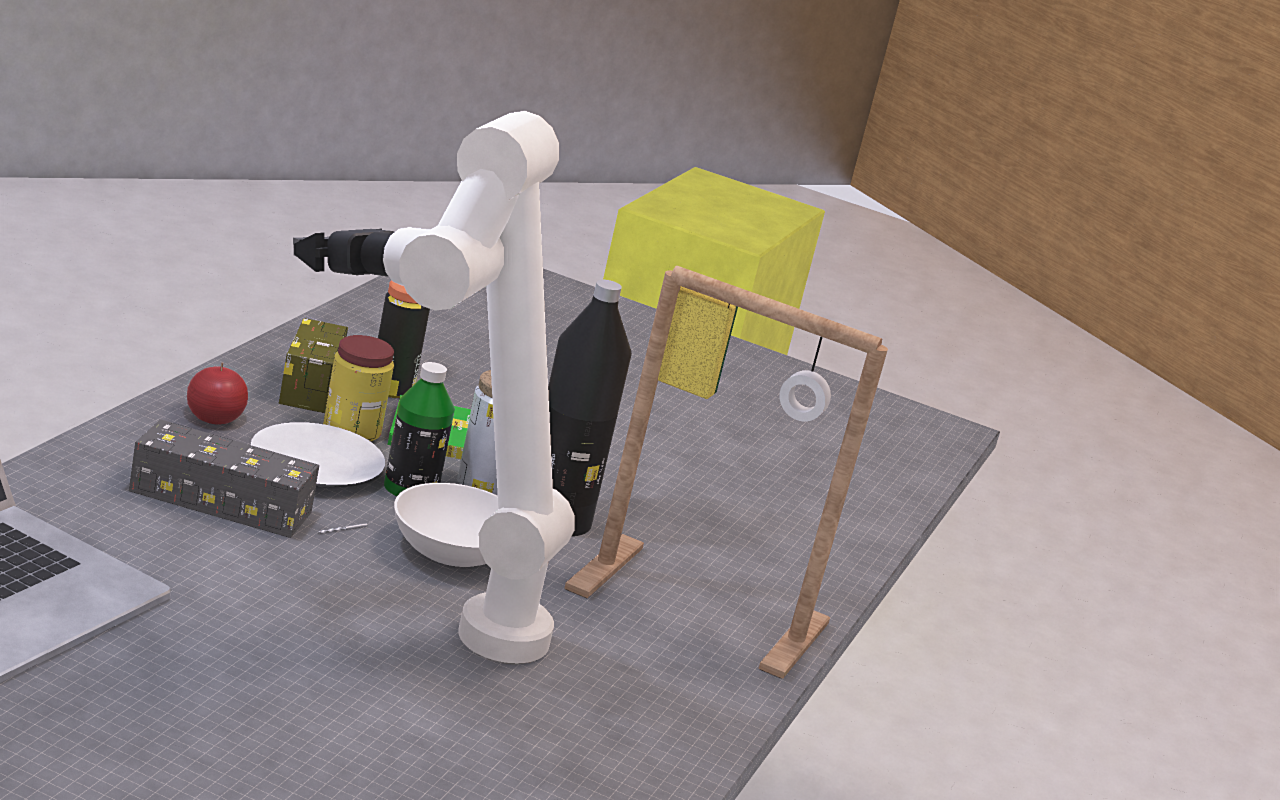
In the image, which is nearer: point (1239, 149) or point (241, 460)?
point (241, 460)

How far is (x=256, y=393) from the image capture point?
271.8 centimetres

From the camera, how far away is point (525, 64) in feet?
20.603

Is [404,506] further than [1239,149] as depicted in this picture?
No

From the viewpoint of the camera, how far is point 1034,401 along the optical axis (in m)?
5.702

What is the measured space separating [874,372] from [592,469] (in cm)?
40.9

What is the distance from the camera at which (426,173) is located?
6267 mm

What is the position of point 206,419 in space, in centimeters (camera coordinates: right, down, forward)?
(-53.1, 2.4, 258.9)

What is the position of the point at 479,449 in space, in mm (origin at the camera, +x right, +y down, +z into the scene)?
(-194, 60, 2559)

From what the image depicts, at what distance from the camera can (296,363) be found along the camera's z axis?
2680mm

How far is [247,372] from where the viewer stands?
277.0cm

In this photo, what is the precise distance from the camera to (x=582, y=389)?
8.081 feet

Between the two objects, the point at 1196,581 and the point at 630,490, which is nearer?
the point at 630,490

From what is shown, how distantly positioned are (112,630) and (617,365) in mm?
659

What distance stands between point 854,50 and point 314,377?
4533 mm

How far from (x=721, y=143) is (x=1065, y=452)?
188.6cm

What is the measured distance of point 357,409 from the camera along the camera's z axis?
2621 millimetres
